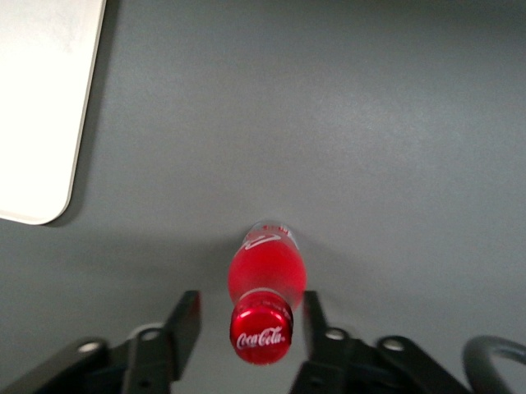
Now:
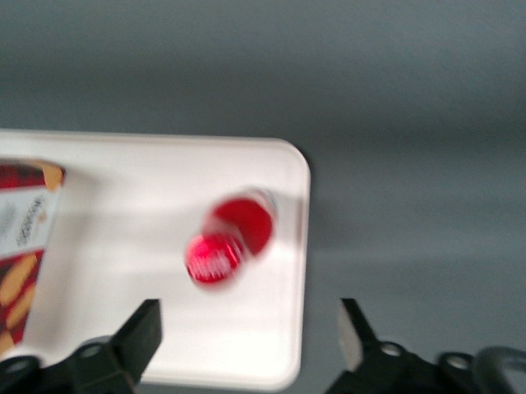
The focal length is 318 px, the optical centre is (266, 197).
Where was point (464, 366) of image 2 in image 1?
on the gripper
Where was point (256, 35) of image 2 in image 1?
out of view
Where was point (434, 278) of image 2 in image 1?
[237, 145]
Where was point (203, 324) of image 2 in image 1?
out of view
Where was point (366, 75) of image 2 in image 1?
out of view
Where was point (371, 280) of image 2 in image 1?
[167, 135]
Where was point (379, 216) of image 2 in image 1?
[185, 63]
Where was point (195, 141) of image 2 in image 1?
out of view
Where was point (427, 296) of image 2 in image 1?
[227, 164]
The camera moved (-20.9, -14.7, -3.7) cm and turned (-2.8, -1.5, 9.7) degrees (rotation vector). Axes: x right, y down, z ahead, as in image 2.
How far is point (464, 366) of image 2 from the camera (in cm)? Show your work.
Same point in image 1: it moves with the camera, so can't triangulate
Depth ≈ 8.7 cm
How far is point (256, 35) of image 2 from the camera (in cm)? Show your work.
Same point in image 1: out of view, so can't triangulate
Depth ≈ 31.8 cm
